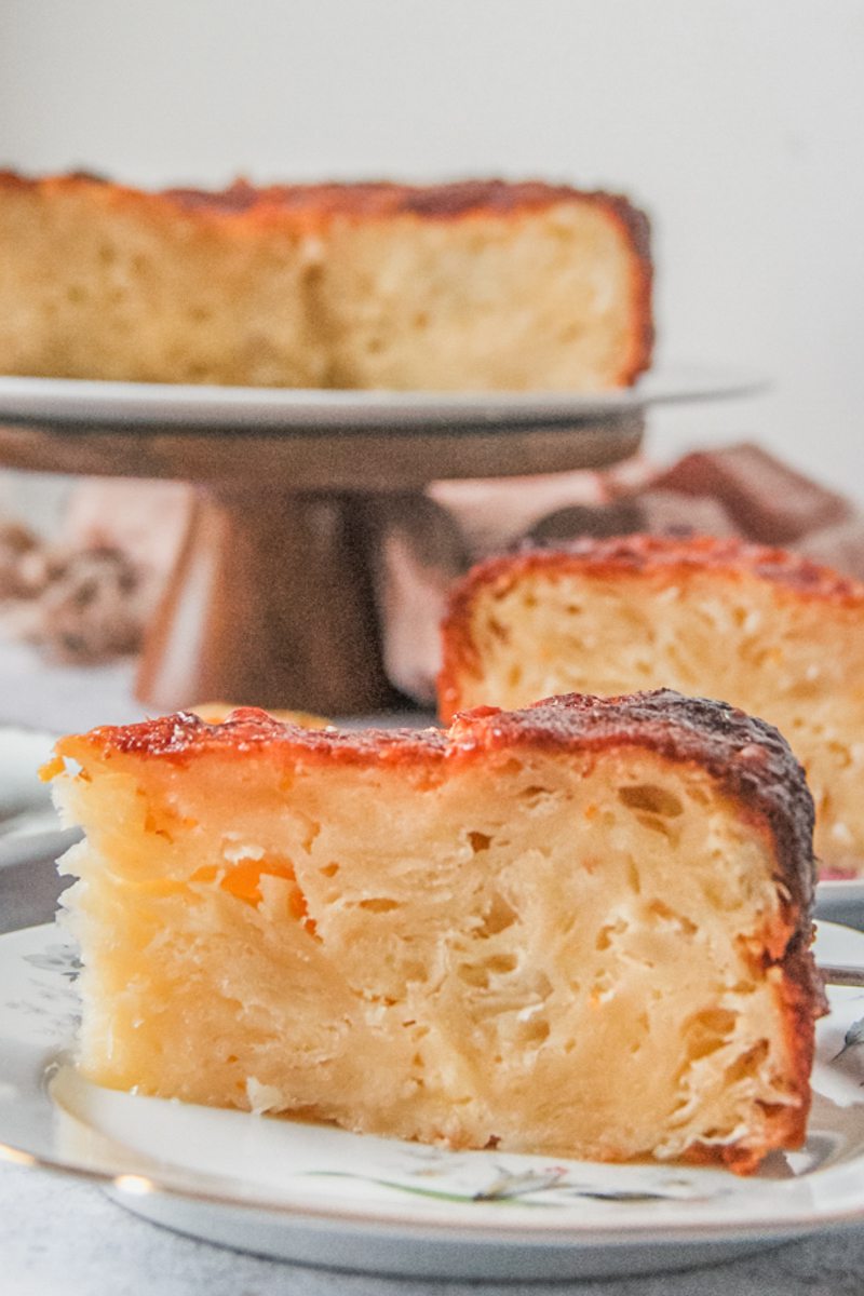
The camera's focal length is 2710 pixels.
**Grasp planning: width of the slice of cake at column 456, row 926? (in millimetres)**
Probably around 63 mm.

**Longest side of the slice of cake at column 456, row 926 — how long? (in millimetres)**
I make the slice of cake at column 456, row 926 about 110 mm.

**For this image, determine the depth of the slice of cake at column 456, row 926. (in millimetres)**
Estimated at 403 mm.

